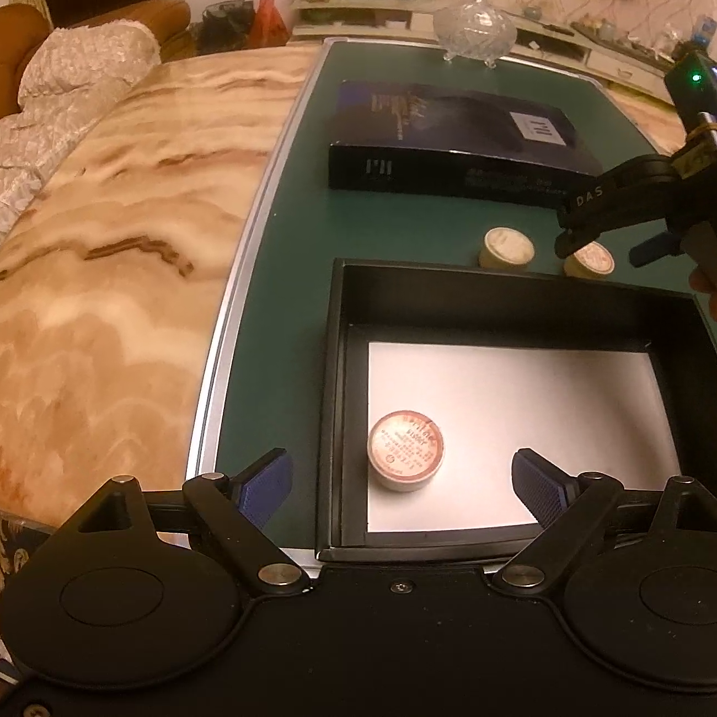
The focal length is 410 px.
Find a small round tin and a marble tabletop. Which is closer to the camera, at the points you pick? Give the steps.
Small round tin: at (406, 450), depth ≈ 20.9 cm
Marble tabletop: at (87, 275), depth ≈ 29.3 cm
Compare the depths: 20.9 < 29.3
Closer to the camera: small round tin
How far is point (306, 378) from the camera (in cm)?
25.4
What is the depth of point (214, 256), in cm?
31.5
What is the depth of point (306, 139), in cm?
40.1
